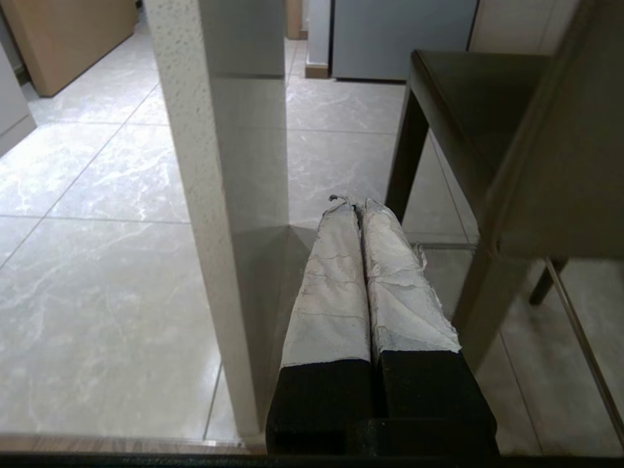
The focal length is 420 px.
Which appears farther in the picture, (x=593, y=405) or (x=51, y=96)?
(x=51, y=96)

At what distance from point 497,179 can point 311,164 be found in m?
1.137

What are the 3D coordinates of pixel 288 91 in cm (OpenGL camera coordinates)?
(-10.1, 63.4, -190.2)

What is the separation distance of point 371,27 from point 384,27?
0.056 m

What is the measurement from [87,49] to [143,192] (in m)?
1.236

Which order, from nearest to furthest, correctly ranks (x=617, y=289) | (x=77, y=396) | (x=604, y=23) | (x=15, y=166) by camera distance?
1. (x=604, y=23)
2. (x=77, y=396)
3. (x=617, y=289)
4. (x=15, y=166)

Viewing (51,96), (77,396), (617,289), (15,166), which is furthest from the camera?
(51,96)

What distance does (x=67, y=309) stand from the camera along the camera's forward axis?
3.101 ft

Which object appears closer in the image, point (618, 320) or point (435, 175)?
point (618, 320)

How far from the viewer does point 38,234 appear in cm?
113.6

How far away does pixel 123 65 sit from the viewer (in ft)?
6.945

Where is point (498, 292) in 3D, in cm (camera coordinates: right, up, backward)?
(16.8, -5.3, -37.7)

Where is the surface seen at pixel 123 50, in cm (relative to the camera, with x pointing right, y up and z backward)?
(-101.7, 99.0, -230.2)

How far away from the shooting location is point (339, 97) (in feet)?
6.124

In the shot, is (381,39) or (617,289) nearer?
(617,289)

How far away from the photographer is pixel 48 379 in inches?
32.11

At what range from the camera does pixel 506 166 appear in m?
0.320

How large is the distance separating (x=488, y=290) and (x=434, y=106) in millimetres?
251

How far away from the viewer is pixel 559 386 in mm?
829

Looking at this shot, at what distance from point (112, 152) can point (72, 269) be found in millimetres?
582

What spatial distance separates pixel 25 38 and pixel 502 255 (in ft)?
6.610

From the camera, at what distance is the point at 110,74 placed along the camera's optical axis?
6.690 feet

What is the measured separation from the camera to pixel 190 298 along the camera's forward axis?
0.984 metres
